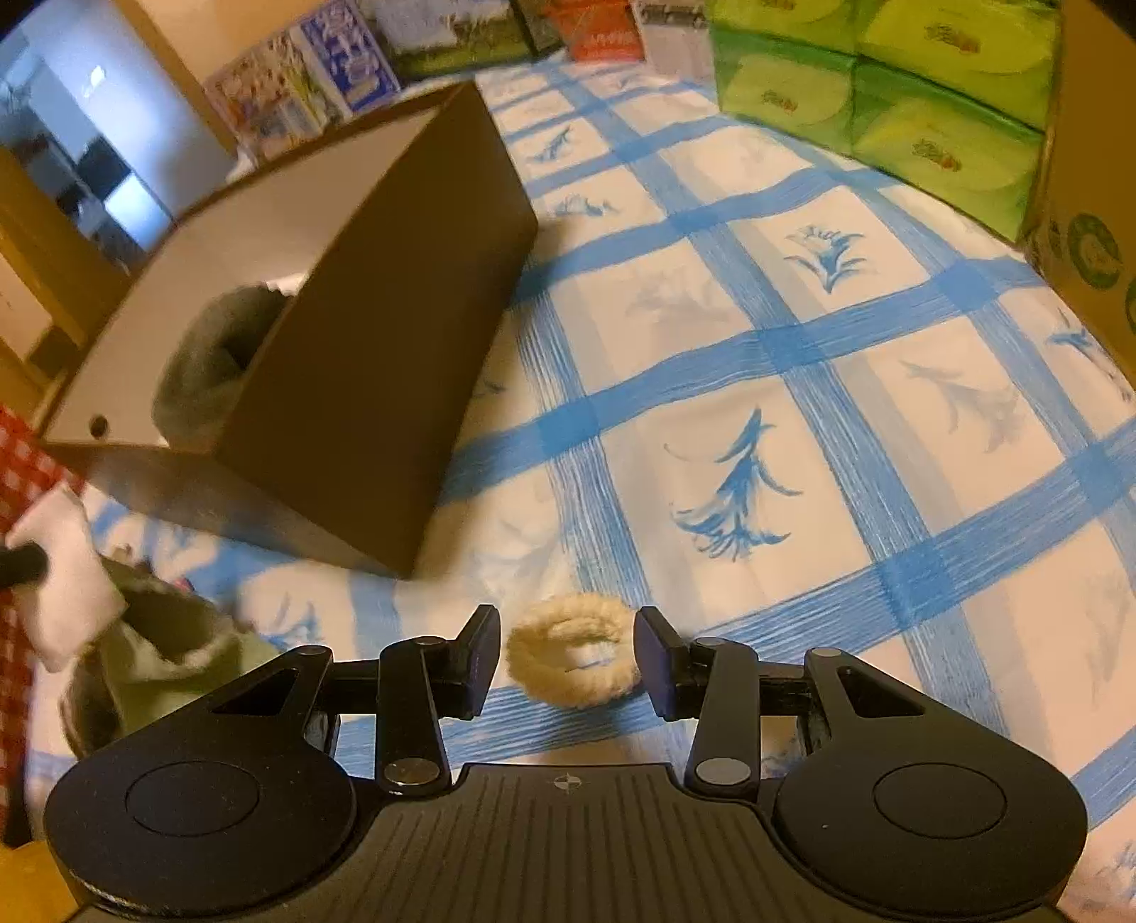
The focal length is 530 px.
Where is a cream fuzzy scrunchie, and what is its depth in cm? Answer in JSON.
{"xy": [577, 620], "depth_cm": 17.6}
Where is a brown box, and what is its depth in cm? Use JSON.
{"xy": [408, 216], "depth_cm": 19.7}
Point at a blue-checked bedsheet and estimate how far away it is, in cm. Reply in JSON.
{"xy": [774, 402], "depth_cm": 20.8}
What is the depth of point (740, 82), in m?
0.301
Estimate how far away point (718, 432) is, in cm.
20.9
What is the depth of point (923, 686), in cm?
14.1
